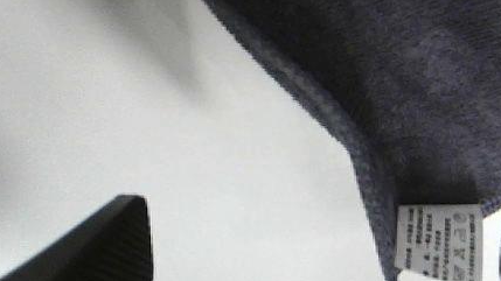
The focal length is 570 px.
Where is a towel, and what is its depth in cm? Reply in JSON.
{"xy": [480, 4], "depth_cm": 15.3}
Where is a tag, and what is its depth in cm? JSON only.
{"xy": [439, 246], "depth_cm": 17.4}
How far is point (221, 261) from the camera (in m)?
0.203
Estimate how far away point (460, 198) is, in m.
0.187
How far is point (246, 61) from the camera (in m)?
0.163
